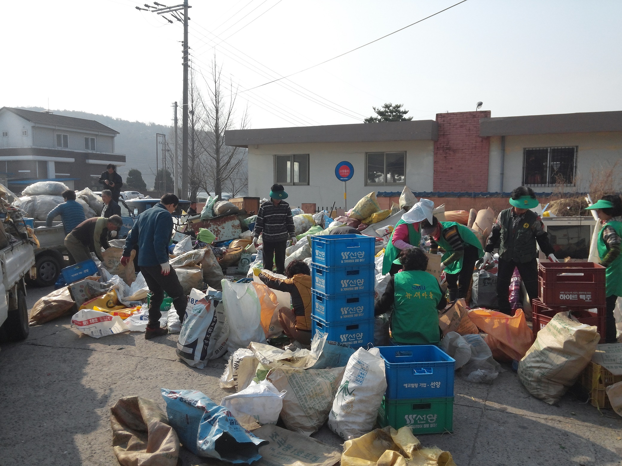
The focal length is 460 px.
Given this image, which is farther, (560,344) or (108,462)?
(560,344)

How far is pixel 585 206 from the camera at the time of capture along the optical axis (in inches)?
331

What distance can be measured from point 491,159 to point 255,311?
11735 mm

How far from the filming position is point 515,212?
5.59 metres

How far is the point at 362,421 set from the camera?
3.31m

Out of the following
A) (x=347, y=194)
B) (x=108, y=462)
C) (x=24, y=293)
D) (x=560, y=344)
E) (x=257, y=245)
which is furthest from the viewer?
(x=347, y=194)

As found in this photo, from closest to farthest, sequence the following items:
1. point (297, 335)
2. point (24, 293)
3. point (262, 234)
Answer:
point (297, 335) < point (24, 293) < point (262, 234)

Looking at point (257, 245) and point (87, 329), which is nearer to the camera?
point (87, 329)

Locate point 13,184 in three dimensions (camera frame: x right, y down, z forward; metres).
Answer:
(-27.37, -4.47, 42.69)

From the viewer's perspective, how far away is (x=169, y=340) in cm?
567

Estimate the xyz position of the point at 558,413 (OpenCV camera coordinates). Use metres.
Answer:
(1.99, 1.46, 3.74)

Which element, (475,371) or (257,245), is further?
(257,245)

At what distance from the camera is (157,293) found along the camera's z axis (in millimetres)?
5742

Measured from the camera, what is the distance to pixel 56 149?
159ft

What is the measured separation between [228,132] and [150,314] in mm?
12603

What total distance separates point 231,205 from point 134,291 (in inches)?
166

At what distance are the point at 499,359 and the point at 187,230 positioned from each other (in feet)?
26.9

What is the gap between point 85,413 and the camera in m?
3.78

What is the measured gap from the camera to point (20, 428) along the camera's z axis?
3.53 m

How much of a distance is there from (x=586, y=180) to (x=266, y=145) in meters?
10.5

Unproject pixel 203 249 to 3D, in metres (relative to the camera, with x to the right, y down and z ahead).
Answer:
(-1.88, 0.28, 8.11)

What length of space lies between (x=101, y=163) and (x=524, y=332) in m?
53.2

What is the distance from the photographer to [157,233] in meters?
5.51
